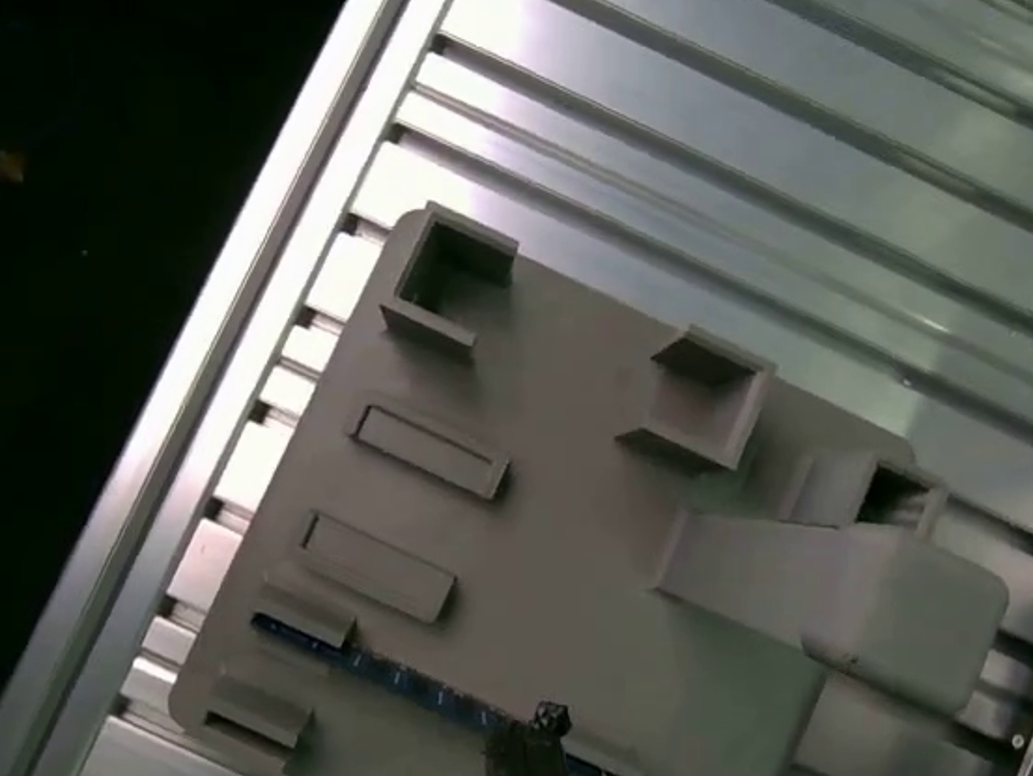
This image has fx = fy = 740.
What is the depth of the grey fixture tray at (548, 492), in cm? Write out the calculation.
Physical span ≈ 21.8 cm
Edge pixels: (284, 457), (813, 706)
Apparent span = √((813 − 284)² + (706 − 457)²) = 585 px
Distance from the camera = focal length × physical span ÷ apparent span = 740 × 21.8 ÷ 585 = 27.6 cm
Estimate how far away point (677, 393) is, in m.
0.28
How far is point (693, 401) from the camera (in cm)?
27.5
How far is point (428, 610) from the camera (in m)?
0.26
